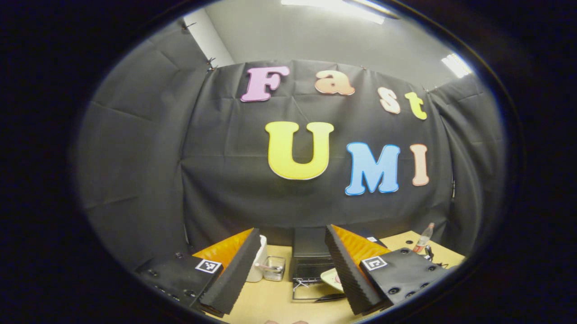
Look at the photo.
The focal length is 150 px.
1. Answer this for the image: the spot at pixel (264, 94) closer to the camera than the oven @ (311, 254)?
No
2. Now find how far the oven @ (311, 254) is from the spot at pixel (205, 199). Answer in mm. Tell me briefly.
The distance separating the spot at pixel (205, 199) and the oven @ (311, 254) is roughly 648 millimeters.
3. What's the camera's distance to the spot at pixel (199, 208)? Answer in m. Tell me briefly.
The spot at pixel (199, 208) appears at a camera distance of 0.694 meters.
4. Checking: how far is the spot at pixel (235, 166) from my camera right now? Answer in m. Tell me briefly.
The distance from the camera to the spot at pixel (235, 166) is 0.715 meters.
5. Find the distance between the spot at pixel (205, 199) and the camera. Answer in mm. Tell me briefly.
Looking through the camera, the spot at pixel (205, 199) is about 707 millimeters away.
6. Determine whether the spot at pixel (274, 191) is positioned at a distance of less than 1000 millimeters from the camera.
Yes
